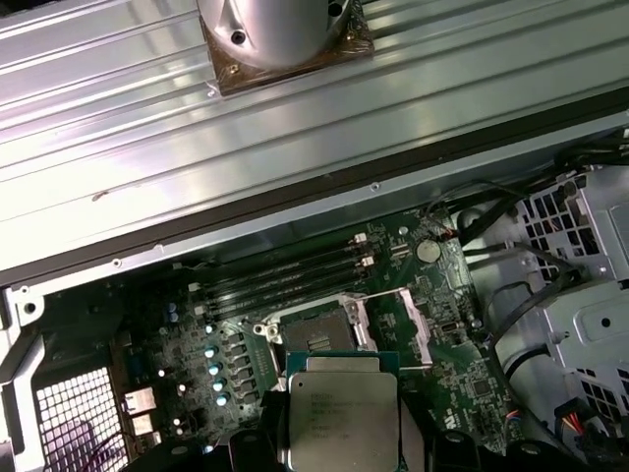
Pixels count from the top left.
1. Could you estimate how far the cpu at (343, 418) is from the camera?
14.3cm
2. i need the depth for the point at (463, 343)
33.1cm
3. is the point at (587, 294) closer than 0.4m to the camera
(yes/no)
yes
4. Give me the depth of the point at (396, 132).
37.9cm
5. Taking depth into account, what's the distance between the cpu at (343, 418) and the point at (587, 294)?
20.4cm
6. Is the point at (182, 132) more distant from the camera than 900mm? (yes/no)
no
